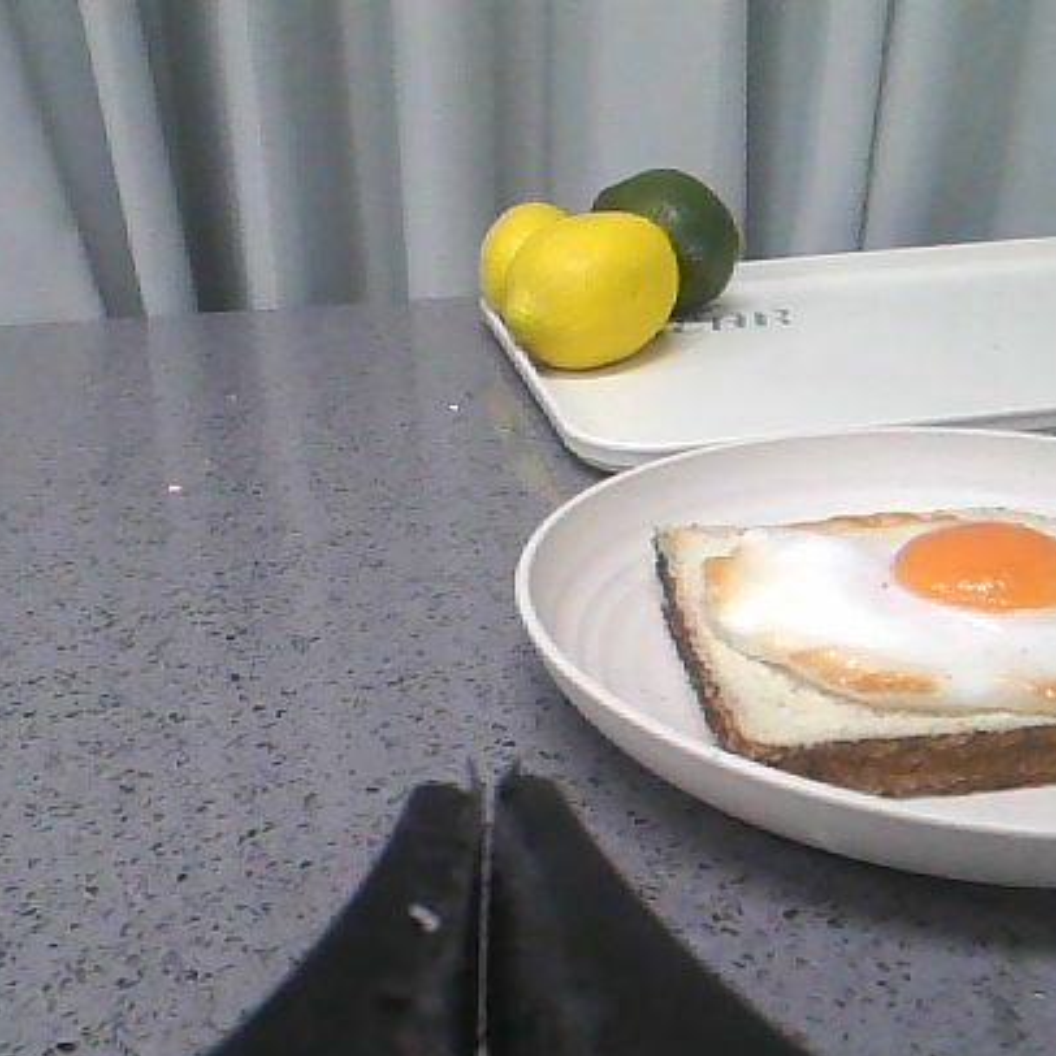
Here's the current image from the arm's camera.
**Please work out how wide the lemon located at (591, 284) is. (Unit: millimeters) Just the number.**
71

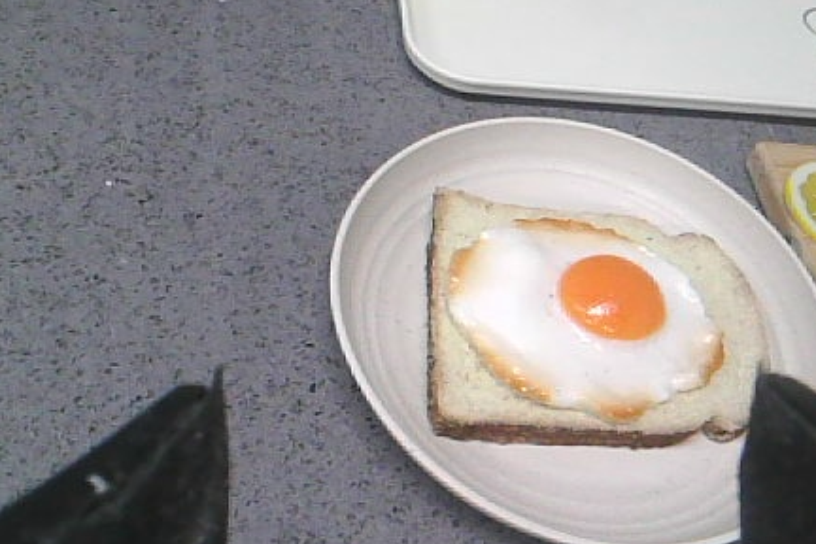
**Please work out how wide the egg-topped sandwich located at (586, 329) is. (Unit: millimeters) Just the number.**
134

